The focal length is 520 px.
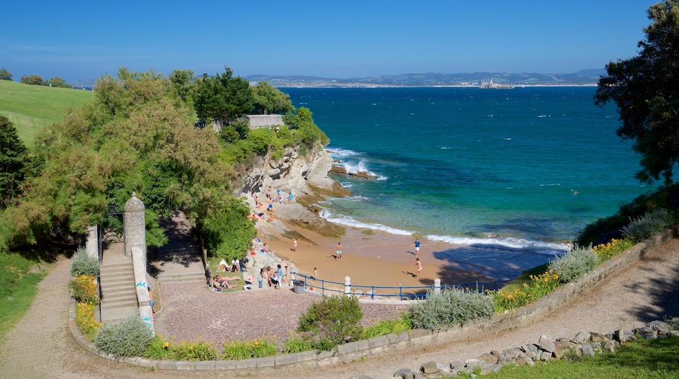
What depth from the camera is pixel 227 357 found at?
1290 centimetres

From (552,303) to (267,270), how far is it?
12.2 meters

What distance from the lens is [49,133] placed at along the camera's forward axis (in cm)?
2452

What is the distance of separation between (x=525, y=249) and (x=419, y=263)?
30.2ft

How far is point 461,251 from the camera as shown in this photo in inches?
1302

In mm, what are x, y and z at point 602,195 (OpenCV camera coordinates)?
(24868, 571, 49031)

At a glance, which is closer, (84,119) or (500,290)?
(500,290)

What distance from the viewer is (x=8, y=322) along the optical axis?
634 inches

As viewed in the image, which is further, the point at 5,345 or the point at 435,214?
the point at 435,214

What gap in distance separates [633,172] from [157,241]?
56.1 meters

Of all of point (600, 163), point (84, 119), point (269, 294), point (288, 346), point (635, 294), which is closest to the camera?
point (288, 346)

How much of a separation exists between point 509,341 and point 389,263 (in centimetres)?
1681

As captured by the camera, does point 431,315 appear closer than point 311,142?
Yes

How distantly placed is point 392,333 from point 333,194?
117ft

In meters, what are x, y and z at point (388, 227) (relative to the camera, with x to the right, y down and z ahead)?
(3.56, 2.75, 37.97)

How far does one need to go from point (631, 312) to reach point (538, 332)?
300cm

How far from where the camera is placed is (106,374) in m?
12.7

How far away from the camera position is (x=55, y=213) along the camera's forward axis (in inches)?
801

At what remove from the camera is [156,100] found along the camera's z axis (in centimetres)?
2764

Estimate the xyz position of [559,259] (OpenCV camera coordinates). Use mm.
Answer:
(6950, 2207, 16420)

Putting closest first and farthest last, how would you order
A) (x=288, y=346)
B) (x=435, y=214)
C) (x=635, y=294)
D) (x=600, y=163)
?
(x=288, y=346), (x=635, y=294), (x=435, y=214), (x=600, y=163)

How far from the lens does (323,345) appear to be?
12747 mm

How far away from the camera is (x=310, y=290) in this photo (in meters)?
19.9
